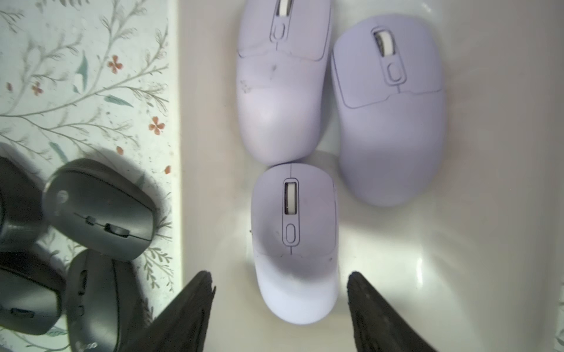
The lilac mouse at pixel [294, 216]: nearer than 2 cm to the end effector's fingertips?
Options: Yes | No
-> No
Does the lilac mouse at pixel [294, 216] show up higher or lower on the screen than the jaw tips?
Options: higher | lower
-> higher
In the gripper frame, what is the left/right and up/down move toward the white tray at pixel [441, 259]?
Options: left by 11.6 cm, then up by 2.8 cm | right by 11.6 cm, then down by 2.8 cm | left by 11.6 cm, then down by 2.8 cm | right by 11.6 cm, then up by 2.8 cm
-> right by 11.6 cm, then down by 2.8 cm
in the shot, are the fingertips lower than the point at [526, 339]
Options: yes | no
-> no
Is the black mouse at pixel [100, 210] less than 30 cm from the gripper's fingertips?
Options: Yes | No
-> Yes
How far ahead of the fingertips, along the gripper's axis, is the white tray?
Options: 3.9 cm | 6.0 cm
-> 3.9 cm
